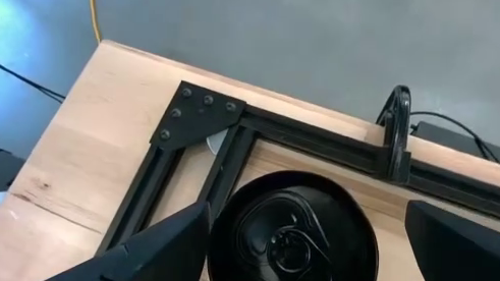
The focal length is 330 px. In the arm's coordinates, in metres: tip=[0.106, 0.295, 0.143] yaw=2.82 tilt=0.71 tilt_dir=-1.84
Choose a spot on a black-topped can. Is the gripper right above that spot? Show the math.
Black-topped can: at (292, 257)
Spot straight below the gripper: (311, 216)
Gap right in the image ≈ -0.006 m
Gap up in the image ≈ -0.014 m
Image right, in the arm's axes = (cos(yaw), sin(yaw)) = (cos(2.82), sin(2.82)) = (-0.949, 0.316)
Image up, in the arm's axes = (-sin(yaw), cos(yaw)) = (-0.316, -0.949)
Move = gap right * image right + gap up * image up = -0.006 * (-0.949, 0.316) + (-0.014) * (-0.316, -0.949) = (0.010, 0.011) m
Goal = tip + move = (0.106, 0.295) + (0.010, 0.011) = (0.116, 0.306) m
Distance to move = sqrt(0.010^2 + 0.011^2) = 0.015 m
Lined up (within 0.02 m)? 0.015 < 0.02, so yes
